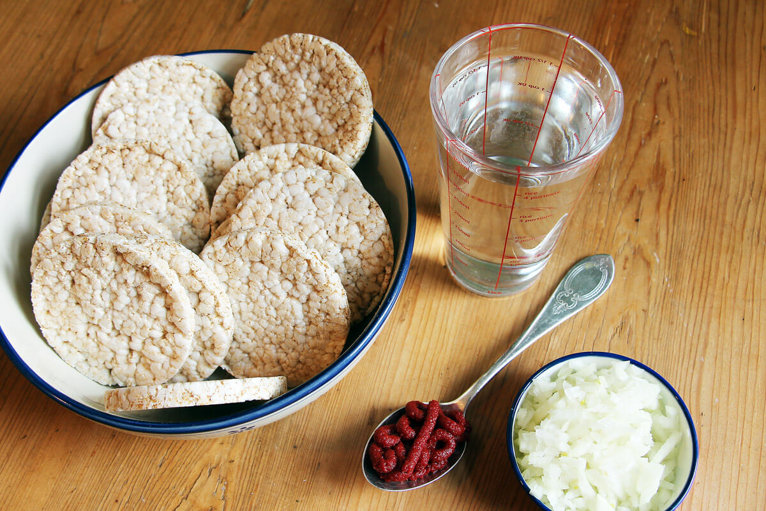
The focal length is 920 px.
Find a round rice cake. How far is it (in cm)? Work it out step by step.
Position in the image: (194, 393)
Edges: (103, 400), (286, 385)
Size in pixels = √((286 - 103)² + (400 - 385)²) = 184 px
Actual size ≈ 7.9 cm
Distance from the camera = focal length × actual size / size in pixels = 920 × 7.9 / 184 = 39.5 cm
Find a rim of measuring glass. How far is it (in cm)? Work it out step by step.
Position in the image: (518, 168)
Edges: (429, 93), (621, 115)
Size in pixels = √((621 - 429)² + (115 - 93)²) = 193 px
Actual size ≈ 8.4 cm
Distance from the camera = focal length × actual size / size in pixels = 920 × 8.4 / 193 = 40.0 cm
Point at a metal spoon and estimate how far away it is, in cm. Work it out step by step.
Position in the image: (543, 323)
Edges: (378, 487), (609, 257)
Size in pixels = √((609 - 378)² + (487 - 257)²) = 326 px
Actual size ≈ 17.0 cm
Distance from the camera = focal length × actual size / size in pixels = 920 × 17.0 / 326 = 48.0 cm
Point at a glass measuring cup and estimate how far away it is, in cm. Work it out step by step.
Position in the image: (516, 148)
Edges: (484, 295), (544, 26)
Size in pixels = √((544 - 484)² + (295 - 26)²) = 276 px
Actual size ≈ 13.2 cm
Distance from the camera = focal length × actual size / size in pixels = 920 × 13.2 / 276 = 44.0 cm
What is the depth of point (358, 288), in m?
0.449
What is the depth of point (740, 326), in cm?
47.5
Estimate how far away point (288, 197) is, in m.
0.445
